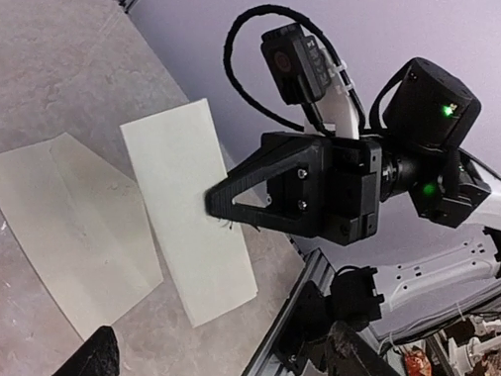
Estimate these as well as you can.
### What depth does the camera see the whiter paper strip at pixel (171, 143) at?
approx. 19.0 centimetres

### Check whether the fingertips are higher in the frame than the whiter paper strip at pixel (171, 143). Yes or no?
no

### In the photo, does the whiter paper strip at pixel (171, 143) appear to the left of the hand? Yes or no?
yes

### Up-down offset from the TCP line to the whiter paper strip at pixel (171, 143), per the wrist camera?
up 1.6 centimetres

